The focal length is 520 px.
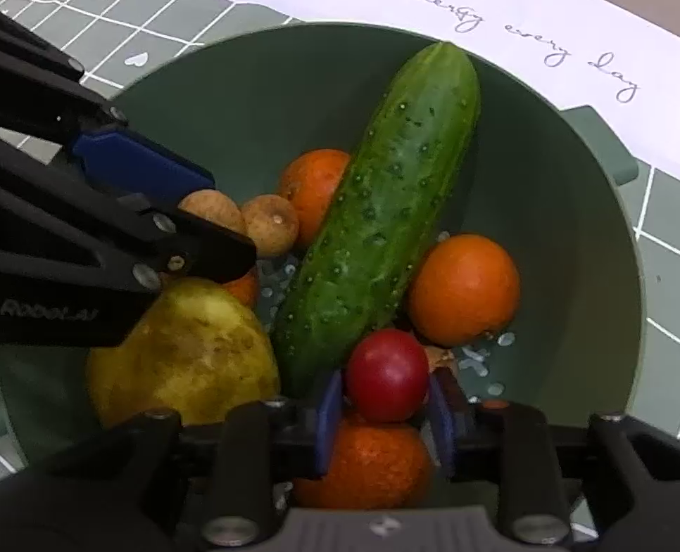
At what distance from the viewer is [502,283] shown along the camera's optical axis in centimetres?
18.2

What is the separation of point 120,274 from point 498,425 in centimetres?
8.1

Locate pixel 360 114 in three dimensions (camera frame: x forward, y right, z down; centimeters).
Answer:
(20.8, 0.8, -6.6)

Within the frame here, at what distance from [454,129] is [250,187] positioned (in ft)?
0.324

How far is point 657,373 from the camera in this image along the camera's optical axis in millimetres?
203

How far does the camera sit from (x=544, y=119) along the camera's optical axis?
0.551 ft

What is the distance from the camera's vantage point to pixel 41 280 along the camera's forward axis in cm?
8.2

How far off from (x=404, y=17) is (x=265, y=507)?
1.039 ft

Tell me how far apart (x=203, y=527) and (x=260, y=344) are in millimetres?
93

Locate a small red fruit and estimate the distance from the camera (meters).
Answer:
(387, 375), 0.145 meters

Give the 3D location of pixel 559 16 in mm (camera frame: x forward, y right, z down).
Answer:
(311, 150, -180)

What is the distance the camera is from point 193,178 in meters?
0.180

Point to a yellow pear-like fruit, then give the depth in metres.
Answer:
(183, 354), 0.136 metres

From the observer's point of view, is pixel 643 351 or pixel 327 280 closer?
pixel 643 351

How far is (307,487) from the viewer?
155mm

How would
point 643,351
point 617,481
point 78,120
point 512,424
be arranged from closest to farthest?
point 617,481, point 512,424, point 643,351, point 78,120

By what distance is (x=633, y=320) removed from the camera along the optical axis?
0.433 feet

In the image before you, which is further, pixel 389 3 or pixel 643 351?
pixel 389 3

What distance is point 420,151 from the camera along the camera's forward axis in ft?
0.546
